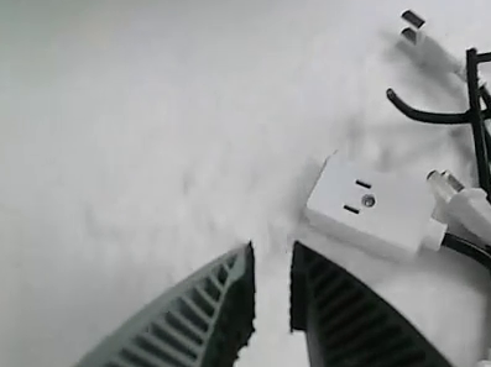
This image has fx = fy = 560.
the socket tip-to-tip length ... 5.6 centimetres
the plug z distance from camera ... 22.2 centimetres
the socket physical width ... 3.3 centimetres
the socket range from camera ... 22.8 centimetres
